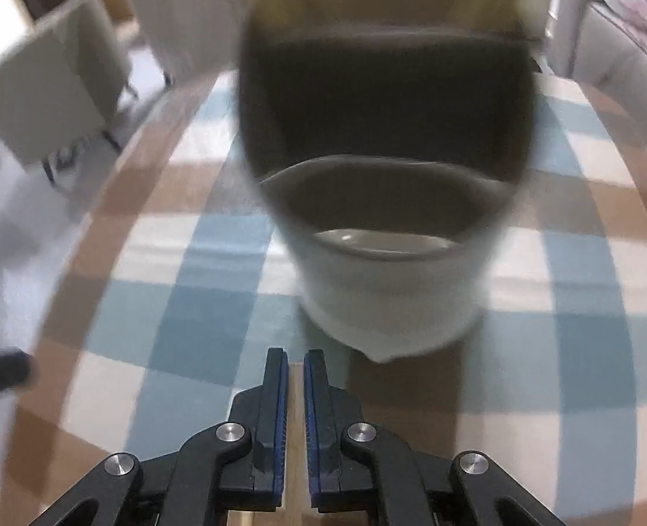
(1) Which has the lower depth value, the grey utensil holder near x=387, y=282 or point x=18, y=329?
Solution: The grey utensil holder near x=387, y=282
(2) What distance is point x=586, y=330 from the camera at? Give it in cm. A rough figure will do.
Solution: About 18 cm
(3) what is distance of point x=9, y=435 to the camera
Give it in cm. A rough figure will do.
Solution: About 18 cm
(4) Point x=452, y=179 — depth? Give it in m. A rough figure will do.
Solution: About 0.12 m
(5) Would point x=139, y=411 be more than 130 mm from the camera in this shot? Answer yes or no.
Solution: Yes
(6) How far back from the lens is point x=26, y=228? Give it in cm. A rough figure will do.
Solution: About 84 cm
